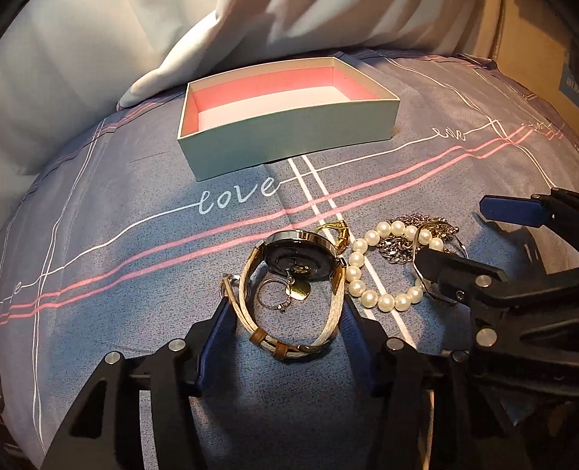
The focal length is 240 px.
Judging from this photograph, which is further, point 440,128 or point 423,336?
point 440,128

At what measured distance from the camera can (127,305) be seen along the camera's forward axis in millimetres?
126

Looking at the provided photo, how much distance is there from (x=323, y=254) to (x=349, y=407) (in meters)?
0.078

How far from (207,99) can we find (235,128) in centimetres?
15.0

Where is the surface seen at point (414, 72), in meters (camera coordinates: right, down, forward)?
(0.232, -0.304, 0.311)

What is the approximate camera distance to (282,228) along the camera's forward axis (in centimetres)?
15.8

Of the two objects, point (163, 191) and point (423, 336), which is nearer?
point (423, 336)

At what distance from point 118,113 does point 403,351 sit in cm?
56.1

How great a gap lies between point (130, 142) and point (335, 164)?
0.282 meters

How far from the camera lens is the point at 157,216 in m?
0.168

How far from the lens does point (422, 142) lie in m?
0.200

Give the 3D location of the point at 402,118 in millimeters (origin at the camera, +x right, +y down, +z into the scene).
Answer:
(129, -134, 223)

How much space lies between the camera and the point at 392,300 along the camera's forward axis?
0.114 meters

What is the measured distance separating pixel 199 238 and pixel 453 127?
0.315 metres

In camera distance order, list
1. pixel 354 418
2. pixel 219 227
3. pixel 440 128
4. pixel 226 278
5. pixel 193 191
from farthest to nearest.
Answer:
1. pixel 440 128
2. pixel 193 191
3. pixel 219 227
4. pixel 226 278
5. pixel 354 418

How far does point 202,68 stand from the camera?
30.8cm

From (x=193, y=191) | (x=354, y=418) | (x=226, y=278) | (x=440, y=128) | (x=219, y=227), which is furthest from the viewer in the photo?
(x=440, y=128)

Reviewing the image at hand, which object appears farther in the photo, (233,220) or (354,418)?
(233,220)

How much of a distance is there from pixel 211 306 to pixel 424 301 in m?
0.124

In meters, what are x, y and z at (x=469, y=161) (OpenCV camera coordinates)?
(0.179, -0.074, 0.175)

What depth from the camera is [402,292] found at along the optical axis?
0.117m

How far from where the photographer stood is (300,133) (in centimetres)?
18.2

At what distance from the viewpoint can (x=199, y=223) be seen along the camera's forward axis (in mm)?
161
